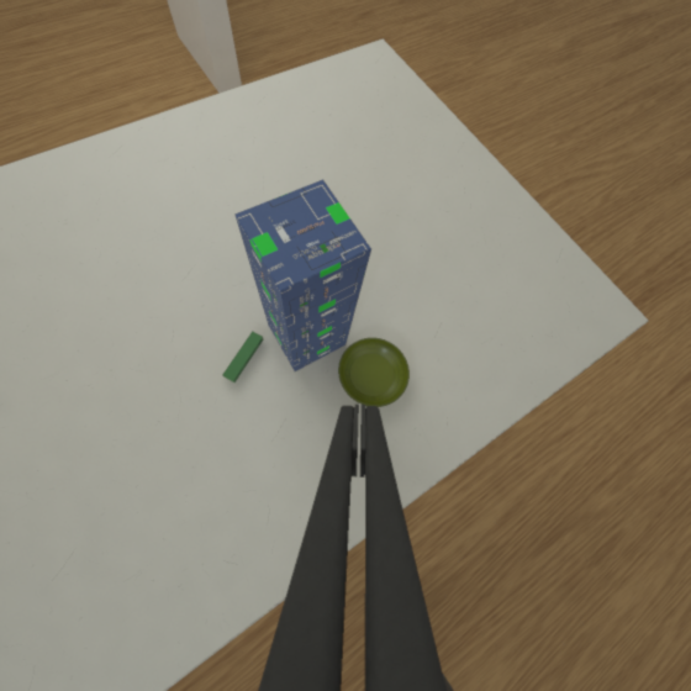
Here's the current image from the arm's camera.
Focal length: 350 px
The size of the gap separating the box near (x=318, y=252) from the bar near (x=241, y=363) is 1.3 cm.
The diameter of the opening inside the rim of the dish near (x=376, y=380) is 7.9 cm.
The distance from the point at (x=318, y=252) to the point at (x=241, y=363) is 21.1 cm.
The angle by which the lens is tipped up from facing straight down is 20°.
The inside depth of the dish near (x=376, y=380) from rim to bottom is 1.4 cm.
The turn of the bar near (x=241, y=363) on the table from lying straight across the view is 62°.
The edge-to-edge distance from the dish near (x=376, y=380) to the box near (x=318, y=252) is 0.7 cm.
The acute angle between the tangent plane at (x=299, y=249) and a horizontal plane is 0°.
